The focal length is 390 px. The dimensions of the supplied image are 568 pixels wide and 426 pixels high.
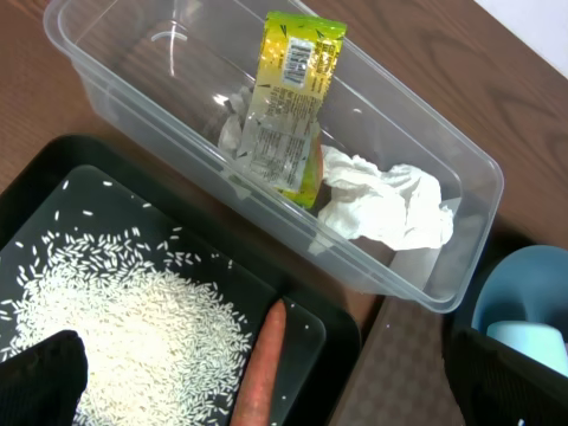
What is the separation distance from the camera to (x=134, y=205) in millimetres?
293

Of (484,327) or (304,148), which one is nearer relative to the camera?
(304,148)

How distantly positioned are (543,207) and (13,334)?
0.533 meters

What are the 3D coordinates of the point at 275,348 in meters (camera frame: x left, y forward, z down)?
(0.007, 0.295, 0.104)

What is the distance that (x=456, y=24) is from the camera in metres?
0.464

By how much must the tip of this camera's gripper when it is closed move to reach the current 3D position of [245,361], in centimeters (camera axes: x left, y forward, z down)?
(2.4, 20.4, 8.2)

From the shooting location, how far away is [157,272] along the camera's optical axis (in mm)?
289

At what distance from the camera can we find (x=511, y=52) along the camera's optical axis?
1.604ft

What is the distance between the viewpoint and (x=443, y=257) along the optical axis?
0.303 m

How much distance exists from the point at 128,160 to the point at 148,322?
0.407 ft

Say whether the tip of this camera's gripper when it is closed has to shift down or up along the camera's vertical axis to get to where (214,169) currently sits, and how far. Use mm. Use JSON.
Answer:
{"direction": "up", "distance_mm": 63}

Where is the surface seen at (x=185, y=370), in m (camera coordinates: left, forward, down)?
(0.074, 0.282, 0.118)

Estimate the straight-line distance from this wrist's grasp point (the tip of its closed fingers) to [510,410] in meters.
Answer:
0.053

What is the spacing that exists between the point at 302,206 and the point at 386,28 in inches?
9.85

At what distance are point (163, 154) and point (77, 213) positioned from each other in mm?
77

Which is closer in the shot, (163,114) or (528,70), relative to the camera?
(163,114)

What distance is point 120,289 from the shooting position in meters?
0.277

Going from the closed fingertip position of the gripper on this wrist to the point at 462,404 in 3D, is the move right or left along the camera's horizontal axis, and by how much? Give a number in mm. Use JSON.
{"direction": "right", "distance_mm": 46}

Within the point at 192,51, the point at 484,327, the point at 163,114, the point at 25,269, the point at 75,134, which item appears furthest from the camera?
the point at 484,327

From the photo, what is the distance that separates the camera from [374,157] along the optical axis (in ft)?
1.155

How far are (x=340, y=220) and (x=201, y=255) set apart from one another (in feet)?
0.372

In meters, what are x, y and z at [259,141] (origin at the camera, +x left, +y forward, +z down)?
(0.018, 0.272, -0.051)

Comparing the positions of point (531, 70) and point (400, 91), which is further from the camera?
point (531, 70)

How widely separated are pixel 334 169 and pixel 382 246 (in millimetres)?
95

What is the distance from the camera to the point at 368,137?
340 mm

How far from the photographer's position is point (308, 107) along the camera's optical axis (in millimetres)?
275

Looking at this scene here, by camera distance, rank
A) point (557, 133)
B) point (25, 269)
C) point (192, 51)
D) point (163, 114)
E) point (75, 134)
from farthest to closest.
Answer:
point (557, 133) > point (192, 51) > point (75, 134) > point (25, 269) > point (163, 114)
